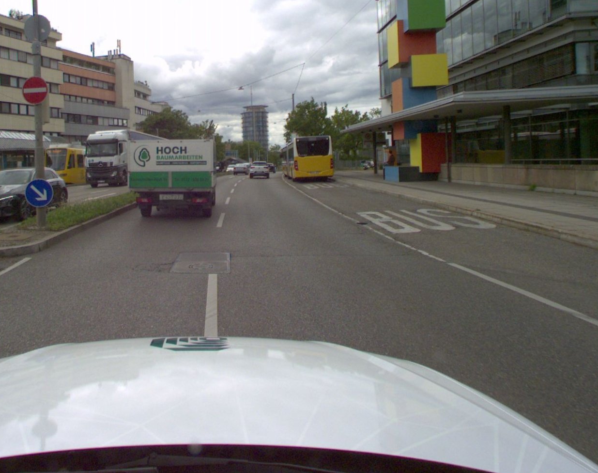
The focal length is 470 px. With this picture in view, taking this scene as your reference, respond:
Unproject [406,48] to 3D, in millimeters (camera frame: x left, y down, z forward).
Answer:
(-5387, -9723, 25509)

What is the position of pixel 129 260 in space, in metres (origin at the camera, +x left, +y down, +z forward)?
(2.66, 0.40, 7.08)

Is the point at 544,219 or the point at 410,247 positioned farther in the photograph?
the point at 544,219

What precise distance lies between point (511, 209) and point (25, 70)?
218 ft

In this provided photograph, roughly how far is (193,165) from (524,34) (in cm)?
1989

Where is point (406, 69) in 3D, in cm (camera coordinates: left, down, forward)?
(-551, -892, 2636)

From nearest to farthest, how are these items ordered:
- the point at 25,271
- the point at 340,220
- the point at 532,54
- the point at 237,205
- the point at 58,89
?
the point at 25,271
the point at 340,220
the point at 237,205
the point at 532,54
the point at 58,89

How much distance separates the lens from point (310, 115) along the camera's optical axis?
165 feet

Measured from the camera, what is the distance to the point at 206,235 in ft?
31.8

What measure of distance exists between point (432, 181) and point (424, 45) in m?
7.10

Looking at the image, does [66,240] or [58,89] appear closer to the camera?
[66,240]

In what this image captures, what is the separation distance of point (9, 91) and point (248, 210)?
2301 inches

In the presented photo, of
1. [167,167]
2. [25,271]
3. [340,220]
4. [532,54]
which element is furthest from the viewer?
[532,54]

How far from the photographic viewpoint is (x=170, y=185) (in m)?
10.9

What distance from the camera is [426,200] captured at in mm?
16192

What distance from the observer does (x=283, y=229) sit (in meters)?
10.9

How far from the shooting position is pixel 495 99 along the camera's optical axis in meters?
18.5

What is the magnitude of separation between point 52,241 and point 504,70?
26.4 m

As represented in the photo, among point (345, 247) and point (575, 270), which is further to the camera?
point (345, 247)

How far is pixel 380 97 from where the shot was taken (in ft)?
155

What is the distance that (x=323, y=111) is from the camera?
162ft

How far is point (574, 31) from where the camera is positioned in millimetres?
22177

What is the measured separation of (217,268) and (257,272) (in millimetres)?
581
